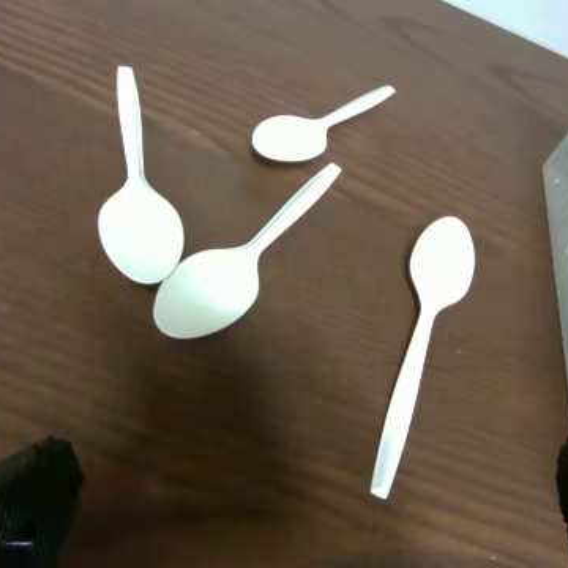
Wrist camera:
<question>How much space is there between your fingertips and the smooth white handle at (409,379)? Report lengths in centimeters.</question>
<answer>approximately 16.4 centimeters</answer>
<question>Would you say the white spoon at (444,246) is less than 49 centimeters from the gripper's fingertips? Reply YES or NO.</question>
<answer>YES</answer>
